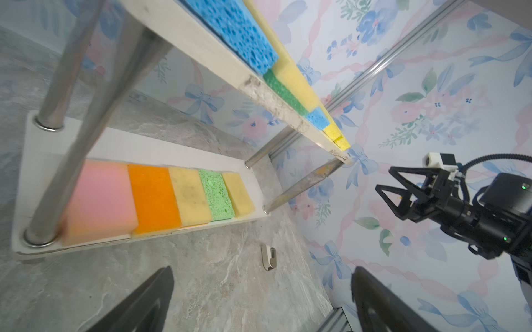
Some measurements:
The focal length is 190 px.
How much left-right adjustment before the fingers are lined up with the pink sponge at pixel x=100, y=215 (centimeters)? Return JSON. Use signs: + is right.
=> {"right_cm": -20.2}
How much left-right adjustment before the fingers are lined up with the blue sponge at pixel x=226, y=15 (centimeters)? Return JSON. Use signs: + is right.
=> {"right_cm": -1.7}
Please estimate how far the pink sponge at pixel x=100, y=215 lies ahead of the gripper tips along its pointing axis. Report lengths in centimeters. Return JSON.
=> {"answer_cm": 12.1}
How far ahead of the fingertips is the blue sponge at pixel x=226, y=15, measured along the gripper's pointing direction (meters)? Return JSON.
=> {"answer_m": 0.048}
